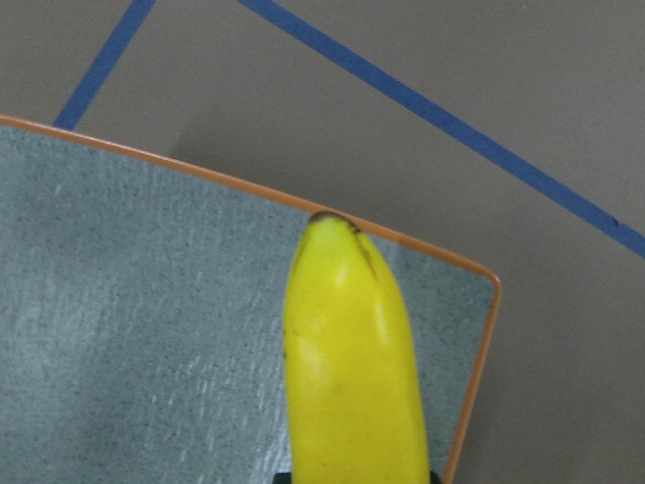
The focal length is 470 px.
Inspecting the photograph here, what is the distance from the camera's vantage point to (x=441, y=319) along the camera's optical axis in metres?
0.184

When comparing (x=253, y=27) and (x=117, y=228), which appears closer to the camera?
(x=117, y=228)

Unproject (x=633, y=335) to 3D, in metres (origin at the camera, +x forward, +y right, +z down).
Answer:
(0.244, 0.163, 0.048)

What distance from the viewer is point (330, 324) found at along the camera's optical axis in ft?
0.399

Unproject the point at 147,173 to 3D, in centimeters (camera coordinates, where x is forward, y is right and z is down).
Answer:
(18.1, -6.8, -2.7)

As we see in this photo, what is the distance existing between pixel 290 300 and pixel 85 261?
3.86 inches

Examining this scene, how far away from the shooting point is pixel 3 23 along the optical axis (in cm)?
24.4

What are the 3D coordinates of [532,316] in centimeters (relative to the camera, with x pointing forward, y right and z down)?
(24.4, 11.0, 3.8)

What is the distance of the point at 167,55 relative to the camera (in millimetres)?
244

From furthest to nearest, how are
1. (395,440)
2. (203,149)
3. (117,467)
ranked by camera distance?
(203,149) → (117,467) → (395,440)

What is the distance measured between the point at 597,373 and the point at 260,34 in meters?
0.250

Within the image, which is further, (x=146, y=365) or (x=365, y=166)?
(x=365, y=166)

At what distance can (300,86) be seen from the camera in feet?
0.802

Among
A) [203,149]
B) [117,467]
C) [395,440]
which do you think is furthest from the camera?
[203,149]

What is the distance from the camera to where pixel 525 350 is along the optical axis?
0.800ft

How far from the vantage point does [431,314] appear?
0.184 metres

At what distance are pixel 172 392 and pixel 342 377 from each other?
0.091m

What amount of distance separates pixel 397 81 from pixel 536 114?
0.075m

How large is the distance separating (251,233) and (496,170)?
0.138m

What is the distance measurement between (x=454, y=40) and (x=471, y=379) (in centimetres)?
17.2

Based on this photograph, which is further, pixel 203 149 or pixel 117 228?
pixel 203 149

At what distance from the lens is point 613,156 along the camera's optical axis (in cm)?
24.5

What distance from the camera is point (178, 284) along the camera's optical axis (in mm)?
183
